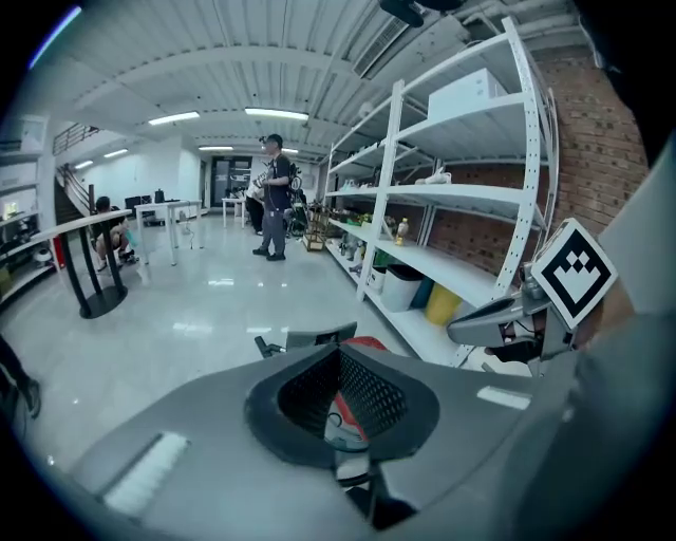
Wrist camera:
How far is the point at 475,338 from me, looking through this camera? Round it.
About 13 cm.
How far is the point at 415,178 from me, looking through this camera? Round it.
About 153 cm.
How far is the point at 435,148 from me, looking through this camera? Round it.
About 94 cm.
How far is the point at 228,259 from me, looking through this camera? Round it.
About 187 cm.
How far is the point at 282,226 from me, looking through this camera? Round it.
About 194 cm.
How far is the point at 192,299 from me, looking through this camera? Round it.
About 104 cm.
